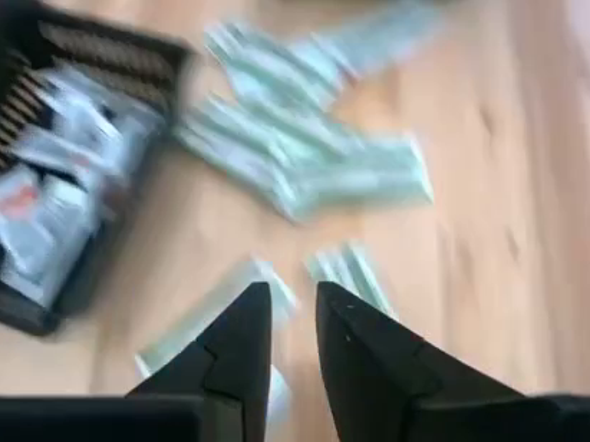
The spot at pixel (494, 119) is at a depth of 28.6 cm.
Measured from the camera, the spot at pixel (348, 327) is 8.1 cm away.
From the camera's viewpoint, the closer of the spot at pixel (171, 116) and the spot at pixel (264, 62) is the spot at pixel (171, 116).
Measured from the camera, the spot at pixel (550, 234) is 26.2 cm away.
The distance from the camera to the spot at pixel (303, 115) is 27.7 cm.
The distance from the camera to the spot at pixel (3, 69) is 24.5 cm.
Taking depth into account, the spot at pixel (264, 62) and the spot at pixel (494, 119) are 14.2 cm apart.
